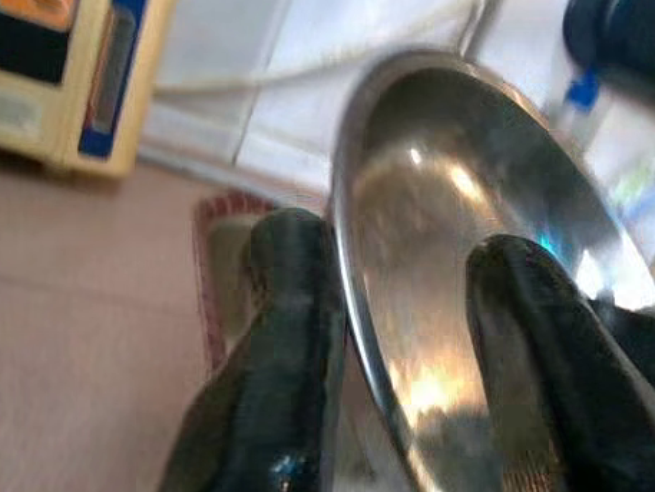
Question: How far away does the spot at (367,382) sit from the point where this was shot? Roughly is fine.
Answer: 0.10 meters

Question: Find the distance between the spot at (308,86) and the camera. Roughly is fine.
Answer: 0.53 meters

Question: Say the depth of the spot at (359,299). Roughly is fine.
Answer: 0.10 meters

